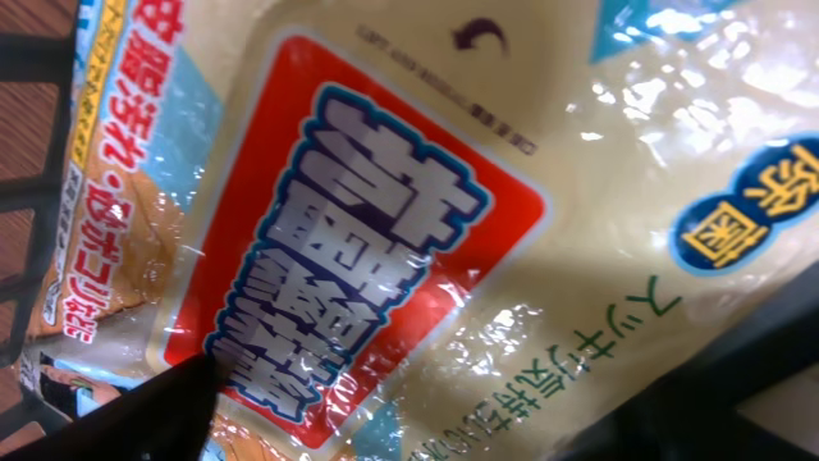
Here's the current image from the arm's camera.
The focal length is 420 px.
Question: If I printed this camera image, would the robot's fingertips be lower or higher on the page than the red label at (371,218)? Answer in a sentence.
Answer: The robot's fingertips are lower in the camera image.

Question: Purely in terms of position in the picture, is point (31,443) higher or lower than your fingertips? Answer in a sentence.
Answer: In the picture, point (31,443) appears lower than the fingertips.

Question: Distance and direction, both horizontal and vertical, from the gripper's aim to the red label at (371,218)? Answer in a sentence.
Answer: Along its own axes, the gripper should go toward the red label at (371,218) by 0.2 inches to the left and 1.8 inches up.

